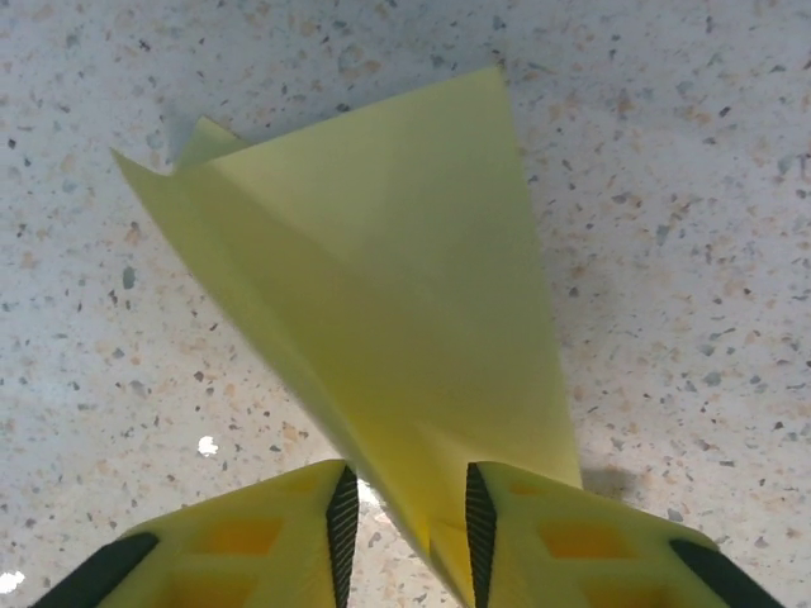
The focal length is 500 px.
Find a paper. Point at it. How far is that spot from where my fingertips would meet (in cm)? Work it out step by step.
Where the fingertips would meet: at (412, 484), depth ≈ 9.3 cm
Paper: at (364, 241), depth ≈ 11.2 cm
Forward = object depth - fingertip depth = 11.2 - 9.3 = 1.9 cm
Right of the fingertips ≈ -1.1 cm
Down from the fingertips ≈ -4.8 cm
Total distance = √(forward² + right² + down²) = √(1.9² + (-1.1)² + (-4.8)²) = 5.3 cm
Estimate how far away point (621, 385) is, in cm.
11.4
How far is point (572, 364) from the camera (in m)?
0.114
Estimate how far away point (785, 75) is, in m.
0.099
